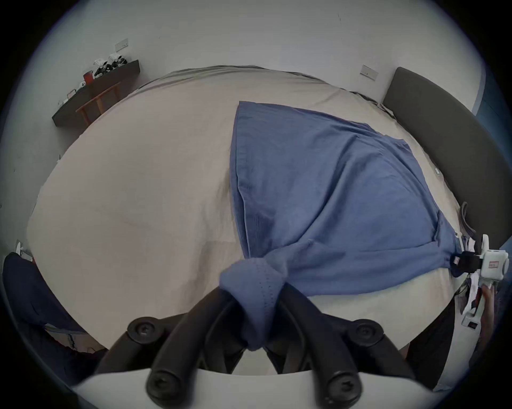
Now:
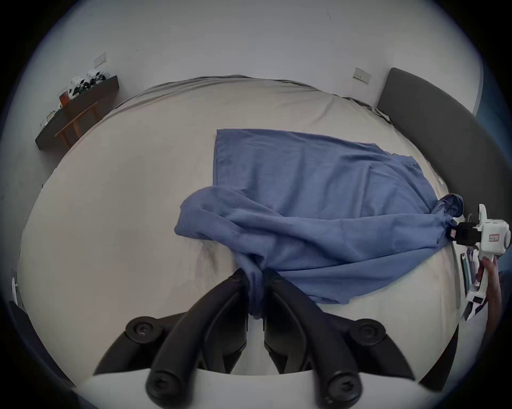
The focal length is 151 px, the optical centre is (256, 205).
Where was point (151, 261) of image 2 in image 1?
[190, 166]
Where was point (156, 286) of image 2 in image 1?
[192, 179]
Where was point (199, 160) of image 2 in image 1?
[227, 118]
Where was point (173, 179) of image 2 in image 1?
[209, 126]
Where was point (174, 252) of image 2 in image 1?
[209, 160]
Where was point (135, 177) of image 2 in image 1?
[176, 125]
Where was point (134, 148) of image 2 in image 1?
[171, 111]
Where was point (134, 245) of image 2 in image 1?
[177, 159]
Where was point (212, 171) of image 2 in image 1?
[237, 123]
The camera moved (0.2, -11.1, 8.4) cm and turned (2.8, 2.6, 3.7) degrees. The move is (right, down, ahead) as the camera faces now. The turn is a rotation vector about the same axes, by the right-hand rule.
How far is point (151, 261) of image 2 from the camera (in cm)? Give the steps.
Match in image 1: (190, 166)
Lens distortion: too large to triangulate
Depth: about 14.1 cm
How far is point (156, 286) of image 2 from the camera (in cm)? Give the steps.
Match in image 1: (192, 179)
Lens distortion: too large to triangulate
Depth: about 12.7 cm
